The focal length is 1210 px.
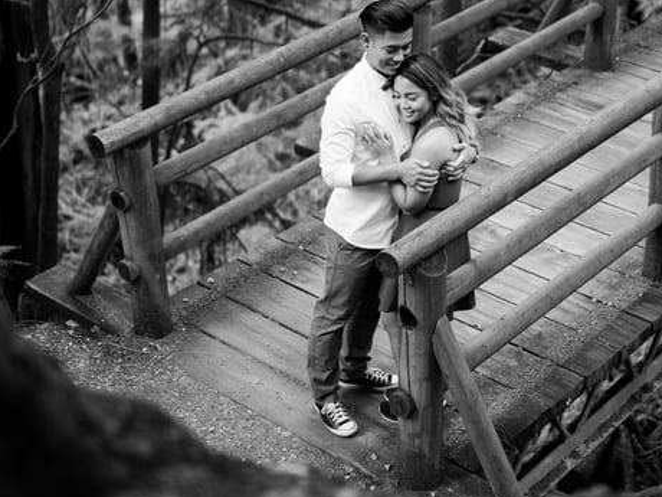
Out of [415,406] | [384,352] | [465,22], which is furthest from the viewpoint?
[465,22]

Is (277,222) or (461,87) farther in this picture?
(277,222)

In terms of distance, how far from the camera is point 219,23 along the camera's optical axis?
13.5 meters

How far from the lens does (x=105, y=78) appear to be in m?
14.2

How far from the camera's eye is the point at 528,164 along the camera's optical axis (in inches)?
200

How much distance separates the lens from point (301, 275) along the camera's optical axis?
6.43 m

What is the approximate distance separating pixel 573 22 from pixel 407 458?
3.94m

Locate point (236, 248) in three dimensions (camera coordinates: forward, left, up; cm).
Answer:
(1411, 109, 0)

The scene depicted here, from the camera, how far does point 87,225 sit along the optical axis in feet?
50.8

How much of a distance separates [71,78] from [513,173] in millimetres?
11031

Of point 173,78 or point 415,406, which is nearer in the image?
point 415,406

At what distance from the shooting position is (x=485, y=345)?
5.04 meters

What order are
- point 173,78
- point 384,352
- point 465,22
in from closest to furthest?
point 384,352 → point 465,22 → point 173,78

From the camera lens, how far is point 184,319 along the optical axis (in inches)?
238

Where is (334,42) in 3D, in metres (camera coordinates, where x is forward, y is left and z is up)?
(6.13, -0.02, 1.05)

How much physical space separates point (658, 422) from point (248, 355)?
6.93 m

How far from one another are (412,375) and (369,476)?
0.50 m

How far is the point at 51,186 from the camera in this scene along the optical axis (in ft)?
37.8

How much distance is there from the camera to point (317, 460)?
202 inches

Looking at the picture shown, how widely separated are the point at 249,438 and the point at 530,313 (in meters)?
1.33

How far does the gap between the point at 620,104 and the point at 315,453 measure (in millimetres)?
2070

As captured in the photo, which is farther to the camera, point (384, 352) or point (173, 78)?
point (173, 78)

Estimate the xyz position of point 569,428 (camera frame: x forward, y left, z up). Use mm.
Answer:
(6332, -1247, -940)
